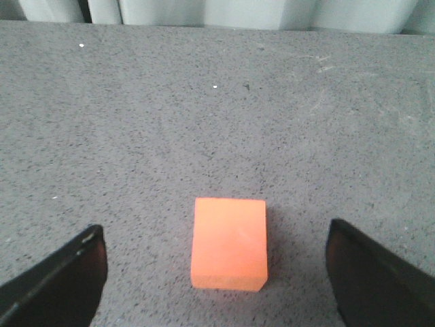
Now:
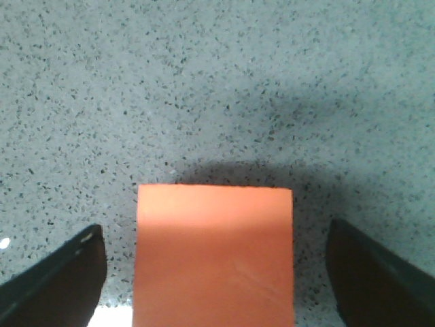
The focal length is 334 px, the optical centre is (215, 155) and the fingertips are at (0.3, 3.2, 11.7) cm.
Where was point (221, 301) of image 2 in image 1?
[232, 248]
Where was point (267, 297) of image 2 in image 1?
[254, 247]
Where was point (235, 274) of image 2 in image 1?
[239, 237]
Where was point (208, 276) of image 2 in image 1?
[226, 237]
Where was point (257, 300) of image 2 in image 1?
[249, 248]
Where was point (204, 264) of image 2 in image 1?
[225, 232]
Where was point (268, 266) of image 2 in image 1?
[254, 233]
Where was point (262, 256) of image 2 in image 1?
[251, 229]
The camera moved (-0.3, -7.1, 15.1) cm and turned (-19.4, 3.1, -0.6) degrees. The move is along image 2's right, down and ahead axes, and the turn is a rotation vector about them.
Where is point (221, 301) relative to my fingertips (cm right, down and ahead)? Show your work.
Match in image 1: (232, 248)
Lens distortion: small
Corrected for the turn = (232, 248) rotated by (19.4, -3.1, 0.6) degrees = (213, 133)
Parallax in y = 133 − 301 = -168 px
Pixels from centre = 133 − 155 = -22 px
Depth = (focal length × move down − pixels from centre × move ahead) ÷ parallax = (334 × (-7.1) − (-22) × 15.1) ÷ (-168) = (-2371.4 − (-332.2)) ÷ (-168) = -2039.2 ÷ (-168) = 12.1 cm
Right of the camera = (x − centre x) × depth ÷ focal length = (221 − 215) × 12.1 ÷ 334 = 0.2 cm
Down from the camera = (y − centre y) × depth ÷ focal length = (301 − 155) × 12.1 ÷ 334 = 5.3 cm
Offset = (right, down, depth) − fingertips = (0.2, 5.3, 12.1) − (0.3, 3.2, 11.7) = (-0.1, 2.1, 0.4) cm
Between the fingers? no
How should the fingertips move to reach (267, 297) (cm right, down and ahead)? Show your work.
Match in image 1: (254, 247)
Lens distortion: small
Corrected for the turn = (254, 247) rotated by (19.4, -3.1, 0.6) degrees = (234, 132)
Parallax in y = 132 − 297 = -165 px
Pixels from centre = 132 − 155 = -23 px
Depth = (focal length × move down − pixels from centre × move ahead) ÷ parallax = (334 × (-7.1) − (-23) × 15.1) ÷ (-165) = (-2371.4 − (-347.3)) ÷ (-165) = -2024.1 ÷ (-165) = 12.3 cm
Right of the camera = (x − centre x) × depth ÷ focal length = (267 − 215) × 12.3 ÷ 334 = 1.9 cm
Down from the camera = (y − centre y) × depth ÷ focal length = (297 − 155) × 12.3 ÷ 334 = 5.2 cm
Offset = (right, down, depth) − fingertips = (1.9, 5.2, 12.3) − (0.3, 3.2, 11.7) = (1.6, 2.0, 0.6) cm
Between the fingers? no
